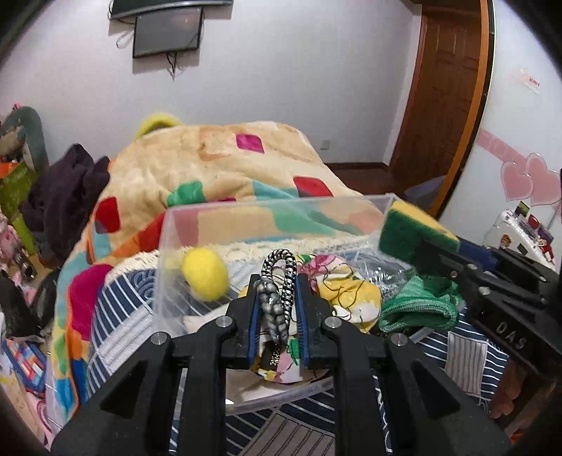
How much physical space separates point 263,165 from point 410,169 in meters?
1.87

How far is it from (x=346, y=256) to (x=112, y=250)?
1.518ft

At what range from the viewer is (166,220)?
6.08 inches

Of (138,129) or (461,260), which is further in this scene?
(138,129)

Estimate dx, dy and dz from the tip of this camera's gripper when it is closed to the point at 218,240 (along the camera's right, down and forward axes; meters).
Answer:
(-0.068, -0.020, 0.096)

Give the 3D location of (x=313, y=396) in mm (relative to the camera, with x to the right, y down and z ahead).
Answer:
(25, 129, 126)

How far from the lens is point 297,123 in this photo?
4.819ft

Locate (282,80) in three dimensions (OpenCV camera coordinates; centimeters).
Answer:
(0.7, -97.8, 120.1)

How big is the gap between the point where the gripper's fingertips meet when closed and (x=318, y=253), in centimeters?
13.3

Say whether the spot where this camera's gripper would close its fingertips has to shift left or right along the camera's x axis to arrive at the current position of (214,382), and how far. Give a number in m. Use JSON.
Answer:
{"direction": "left", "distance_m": 0.019}

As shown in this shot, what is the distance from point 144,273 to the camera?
0.633ft

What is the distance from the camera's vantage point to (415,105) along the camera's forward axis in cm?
151.5

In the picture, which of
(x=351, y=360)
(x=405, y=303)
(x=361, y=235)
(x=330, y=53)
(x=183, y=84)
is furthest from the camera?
(x=330, y=53)

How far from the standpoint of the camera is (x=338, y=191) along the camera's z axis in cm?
52.3

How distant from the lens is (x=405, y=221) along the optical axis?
13.3cm

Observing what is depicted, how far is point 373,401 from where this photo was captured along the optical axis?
40mm

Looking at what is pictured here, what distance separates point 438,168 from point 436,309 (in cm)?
199.7

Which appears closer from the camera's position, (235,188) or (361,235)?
(361,235)

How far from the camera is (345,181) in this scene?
5.774 feet

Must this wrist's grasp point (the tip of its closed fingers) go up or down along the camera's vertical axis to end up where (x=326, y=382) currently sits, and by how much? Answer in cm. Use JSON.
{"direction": "down", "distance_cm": 3.8}

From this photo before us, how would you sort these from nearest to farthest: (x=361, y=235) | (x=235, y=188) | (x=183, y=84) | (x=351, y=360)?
(x=351, y=360)
(x=361, y=235)
(x=235, y=188)
(x=183, y=84)

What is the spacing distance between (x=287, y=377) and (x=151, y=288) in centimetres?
16.4

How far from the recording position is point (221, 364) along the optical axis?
2.36 inches

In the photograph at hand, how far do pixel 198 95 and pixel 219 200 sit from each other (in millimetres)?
1038

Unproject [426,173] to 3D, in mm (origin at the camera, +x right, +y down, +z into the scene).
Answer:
(1342, -498, 1629)
